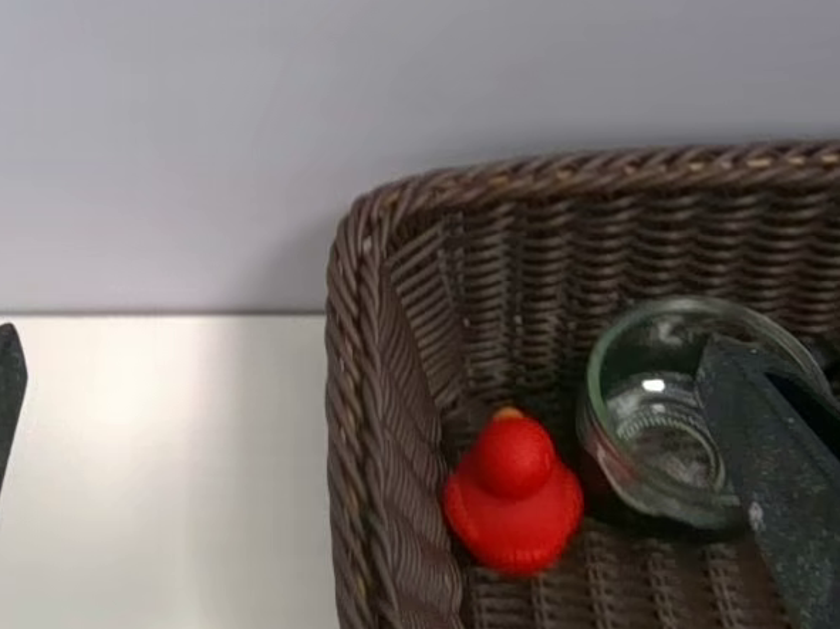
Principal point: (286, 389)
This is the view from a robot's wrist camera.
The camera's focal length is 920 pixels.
Determine the 3D coordinates of the red rubber duck in the camera frame, defined as x right, y down, z forward, and express them in cm.

7.5, 3.6, 30.4

